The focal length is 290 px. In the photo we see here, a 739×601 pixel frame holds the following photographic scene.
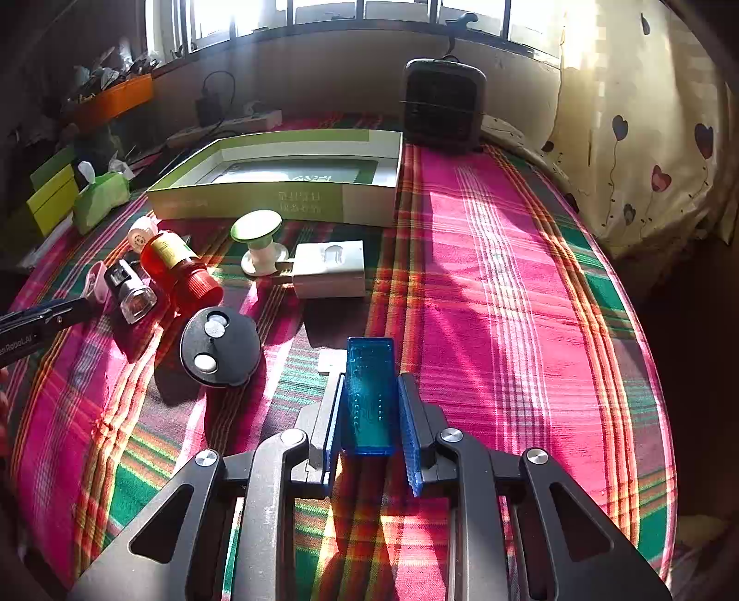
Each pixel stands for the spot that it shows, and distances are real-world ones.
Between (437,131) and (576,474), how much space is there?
1.296 ft

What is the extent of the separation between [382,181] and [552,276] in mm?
176

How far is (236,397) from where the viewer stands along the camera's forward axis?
0.123 m

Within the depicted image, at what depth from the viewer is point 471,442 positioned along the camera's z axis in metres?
0.074

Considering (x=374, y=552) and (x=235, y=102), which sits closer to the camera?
(x=374, y=552)

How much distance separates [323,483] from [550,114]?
2.012 ft

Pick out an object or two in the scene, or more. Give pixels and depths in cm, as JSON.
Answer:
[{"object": "translucent blue rectangular plastic block", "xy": [368, 397], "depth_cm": 11.3}]

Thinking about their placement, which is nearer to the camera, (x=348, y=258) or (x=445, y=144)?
(x=348, y=258)

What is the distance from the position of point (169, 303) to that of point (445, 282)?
183 millimetres

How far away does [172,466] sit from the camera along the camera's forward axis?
0.096m

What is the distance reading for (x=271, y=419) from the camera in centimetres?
11.7

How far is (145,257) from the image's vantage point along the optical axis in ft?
0.422

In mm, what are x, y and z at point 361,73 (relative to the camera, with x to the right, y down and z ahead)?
(-12, -453, 406)

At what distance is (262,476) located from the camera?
6.0 cm

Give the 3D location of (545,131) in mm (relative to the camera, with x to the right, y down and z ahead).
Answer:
(341, -342, 386)

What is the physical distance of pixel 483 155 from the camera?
1.133 feet

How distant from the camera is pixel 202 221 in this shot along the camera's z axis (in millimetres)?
217
